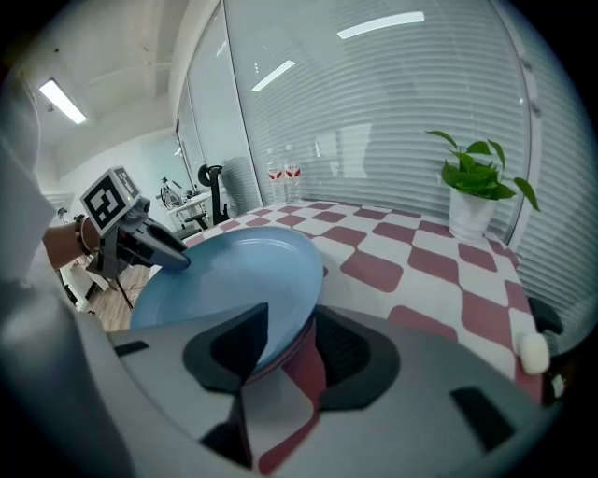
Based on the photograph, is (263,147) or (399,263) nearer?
(399,263)

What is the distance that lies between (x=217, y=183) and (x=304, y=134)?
788 millimetres

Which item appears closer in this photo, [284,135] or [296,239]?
[296,239]

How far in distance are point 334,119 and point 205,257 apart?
1.751ft

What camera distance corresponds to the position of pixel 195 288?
6.61 inches

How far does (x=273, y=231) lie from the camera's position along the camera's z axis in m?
0.212

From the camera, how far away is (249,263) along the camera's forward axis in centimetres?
19.2

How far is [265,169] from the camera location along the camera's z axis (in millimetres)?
724

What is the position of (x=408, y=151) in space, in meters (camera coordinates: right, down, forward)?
(0.312, -0.235, 0.281)

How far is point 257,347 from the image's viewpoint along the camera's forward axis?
0.255ft

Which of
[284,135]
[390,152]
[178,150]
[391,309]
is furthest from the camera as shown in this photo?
[178,150]

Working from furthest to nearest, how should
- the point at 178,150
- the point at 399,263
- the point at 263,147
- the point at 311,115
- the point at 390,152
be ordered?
the point at 178,150 → the point at 263,147 → the point at 311,115 → the point at 390,152 → the point at 399,263

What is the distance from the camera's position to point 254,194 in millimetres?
927

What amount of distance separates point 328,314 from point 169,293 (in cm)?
20.7

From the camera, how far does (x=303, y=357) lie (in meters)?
0.107

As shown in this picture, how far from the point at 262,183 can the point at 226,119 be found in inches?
21.53

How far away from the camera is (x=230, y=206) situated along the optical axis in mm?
1388

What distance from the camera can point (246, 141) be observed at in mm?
694

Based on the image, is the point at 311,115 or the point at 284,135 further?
the point at 284,135

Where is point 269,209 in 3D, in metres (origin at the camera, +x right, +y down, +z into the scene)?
(-0.095, -0.118, 0.558)

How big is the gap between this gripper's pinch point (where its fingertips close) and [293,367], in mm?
63

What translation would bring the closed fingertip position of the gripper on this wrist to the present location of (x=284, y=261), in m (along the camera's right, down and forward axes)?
(-0.004, -0.024, 0.066)

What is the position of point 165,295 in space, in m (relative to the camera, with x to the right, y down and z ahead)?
(-0.174, 0.078, 0.146)

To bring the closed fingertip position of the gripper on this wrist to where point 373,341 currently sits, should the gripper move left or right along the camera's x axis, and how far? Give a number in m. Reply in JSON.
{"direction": "right", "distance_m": 0.041}

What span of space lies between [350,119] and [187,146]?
2.495m

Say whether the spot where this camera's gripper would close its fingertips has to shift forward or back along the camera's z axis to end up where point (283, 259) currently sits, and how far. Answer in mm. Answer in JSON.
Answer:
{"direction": "forward", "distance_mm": 70}

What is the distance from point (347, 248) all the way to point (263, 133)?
70.8 centimetres
